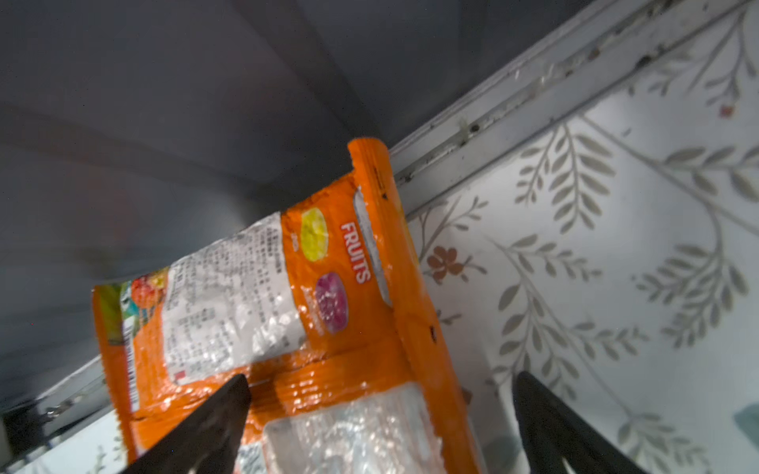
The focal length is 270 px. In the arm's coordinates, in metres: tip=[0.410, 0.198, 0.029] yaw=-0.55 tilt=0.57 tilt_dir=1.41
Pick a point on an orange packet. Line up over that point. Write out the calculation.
Orange packet: pixel (263, 313)
Going straight down, the gripper lands at: (379, 387)
Gap right in the image ~ -0.038 m
Gap up in the image ~ 0.026 m
Image right, in the arm's axes = (cos(yaw), sin(yaw)) = (cos(-0.55), sin(-0.55)) = (0.853, -0.523)
Image up, in the arm's axes = (-sin(yaw), cos(yaw)) = (0.523, 0.853)
Move = gap right * image right + gap up * image up = -0.038 * (0.853, -0.523) + 0.026 * (0.523, 0.853) = (-0.019, 0.042) m
New position = tip + move = (0.410, 0.198) + (-0.019, 0.042) = (0.391, 0.240) m
Length of the move = sqrt((-0.019)**2 + 0.042**2) = 0.046 m
Lined up already (within 0.02 m)? 0.046 >= 0.02, so no
